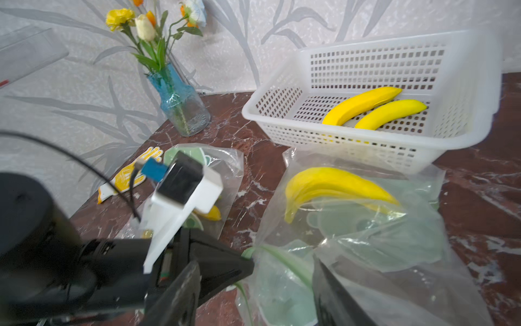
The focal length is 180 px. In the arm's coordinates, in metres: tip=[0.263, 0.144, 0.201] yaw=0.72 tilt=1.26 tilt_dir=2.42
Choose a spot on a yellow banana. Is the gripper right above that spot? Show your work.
Yellow banana: pixel (319, 181)
Where the gripper would land: (311, 320)
Offset right in the image ≈ 0.049 m
Offset up in the image ≈ 0.143 m
Image right, in the arm's axes = (cos(yaw), sin(yaw)) = (cos(0.72), sin(0.72)) = (0.752, 0.659)
Image up, in the arm's axes = (-sin(yaw), cos(yaw)) = (-0.659, 0.752)
Move = offset right · image right + offset up · image up = 0.049 · (0.752, 0.659) + 0.143 · (-0.659, 0.752) = (-0.057, 0.140) m
New position = tip + move = (0.263, 0.144) + (-0.057, 0.140) = (0.206, 0.284) m
Distance to move = √((-0.057)² + 0.140²) = 0.151 m
Lined up (within 0.02 m)? 0.151 ≥ 0.02, so no
